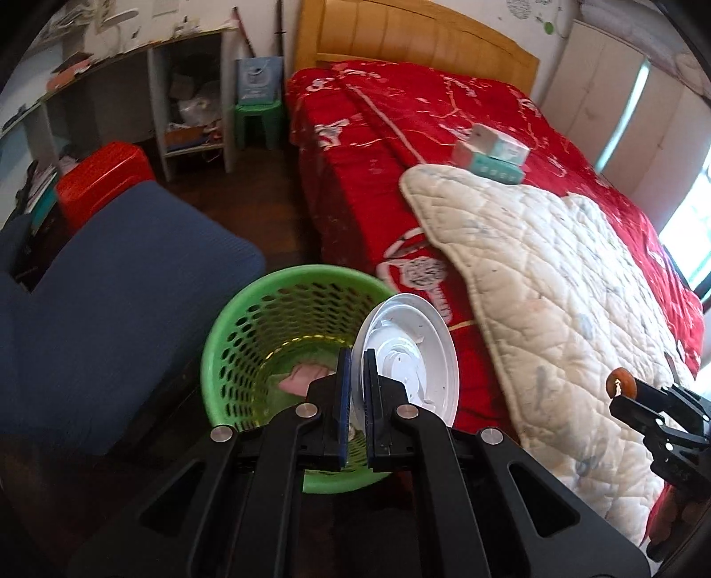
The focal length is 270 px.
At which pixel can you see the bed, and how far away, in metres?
[378,146], 0.590 metres

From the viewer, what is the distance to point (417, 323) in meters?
0.159

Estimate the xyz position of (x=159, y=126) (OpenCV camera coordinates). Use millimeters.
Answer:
(-958, -779, 887)

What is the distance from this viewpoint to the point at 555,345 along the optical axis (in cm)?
25.0

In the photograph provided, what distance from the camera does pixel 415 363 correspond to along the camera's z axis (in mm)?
150

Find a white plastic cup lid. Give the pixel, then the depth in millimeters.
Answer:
(411, 356), 151 millimeters

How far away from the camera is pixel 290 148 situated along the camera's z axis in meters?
1.429

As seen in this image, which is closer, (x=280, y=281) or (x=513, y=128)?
(x=280, y=281)

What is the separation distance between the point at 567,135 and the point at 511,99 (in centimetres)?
82.5

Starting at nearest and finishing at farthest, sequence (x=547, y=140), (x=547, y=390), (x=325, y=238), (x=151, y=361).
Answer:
(x=547, y=390) < (x=151, y=361) < (x=325, y=238) < (x=547, y=140)

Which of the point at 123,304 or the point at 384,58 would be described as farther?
the point at 384,58

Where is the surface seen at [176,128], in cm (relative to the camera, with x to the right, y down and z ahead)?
(-89.3, -77.9, 95.5)

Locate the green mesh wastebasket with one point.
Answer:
(249, 329)

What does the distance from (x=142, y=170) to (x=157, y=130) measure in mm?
698

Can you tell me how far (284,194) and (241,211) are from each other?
217mm

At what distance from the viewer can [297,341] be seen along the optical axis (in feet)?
1.583

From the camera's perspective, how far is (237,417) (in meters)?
0.282

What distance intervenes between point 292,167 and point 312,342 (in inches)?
43.75

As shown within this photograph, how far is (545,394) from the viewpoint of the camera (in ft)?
0.730

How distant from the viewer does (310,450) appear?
6.5 cm
